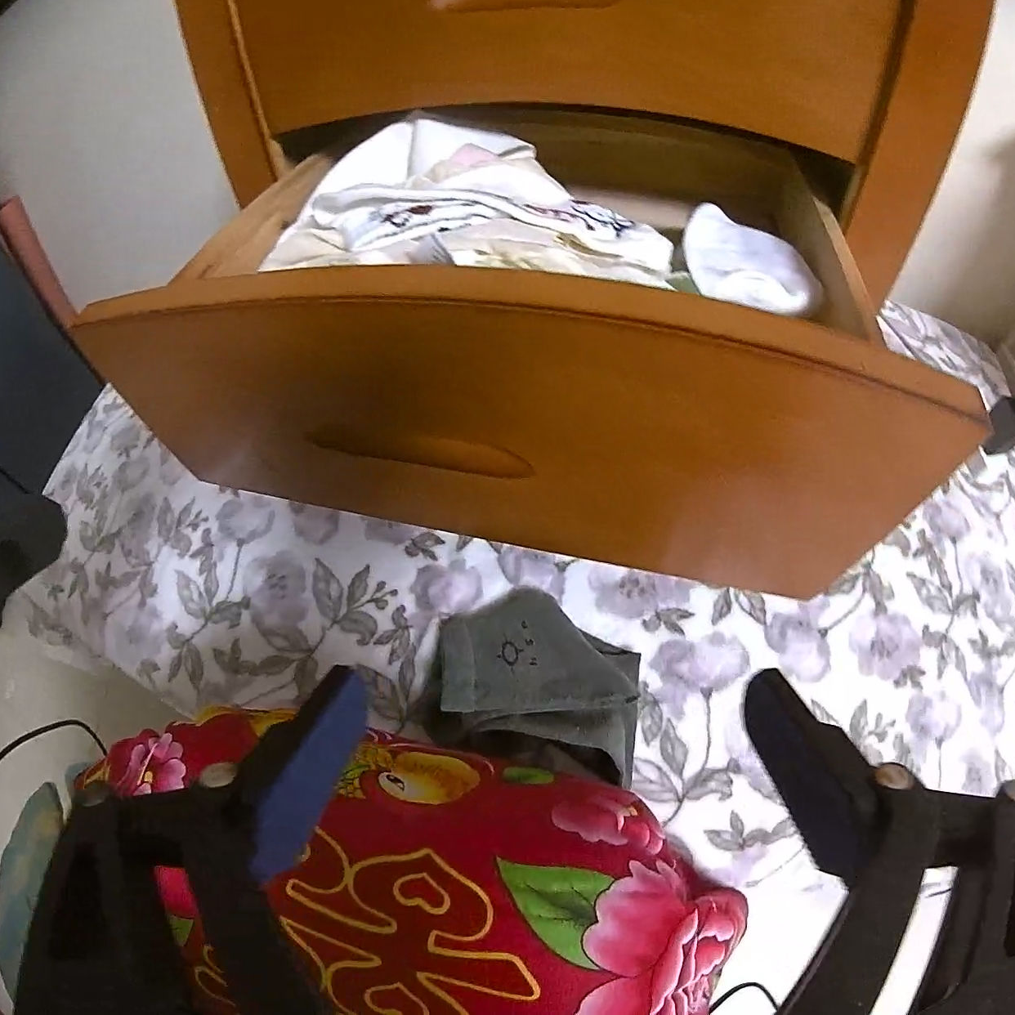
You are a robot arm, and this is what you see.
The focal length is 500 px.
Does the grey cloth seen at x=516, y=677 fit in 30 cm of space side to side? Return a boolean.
true

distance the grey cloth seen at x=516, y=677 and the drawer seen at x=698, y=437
21 cm

